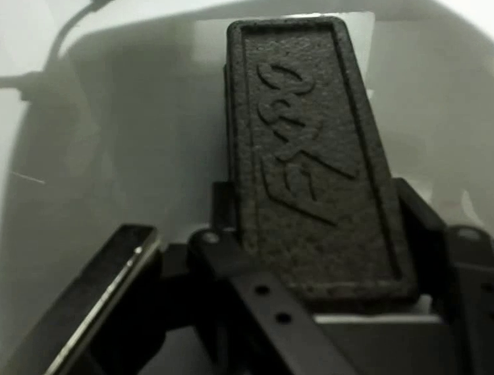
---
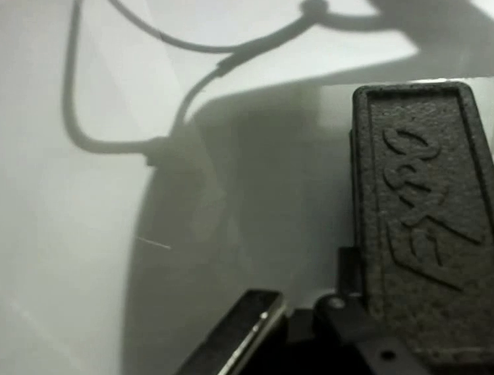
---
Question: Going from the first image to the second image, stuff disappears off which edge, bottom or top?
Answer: bottom

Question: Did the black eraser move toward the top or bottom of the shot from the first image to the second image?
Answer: bottom

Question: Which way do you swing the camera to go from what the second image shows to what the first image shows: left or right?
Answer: right

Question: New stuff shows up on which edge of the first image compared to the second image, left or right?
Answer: right

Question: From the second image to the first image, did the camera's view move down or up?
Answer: down

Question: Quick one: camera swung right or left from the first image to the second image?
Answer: left

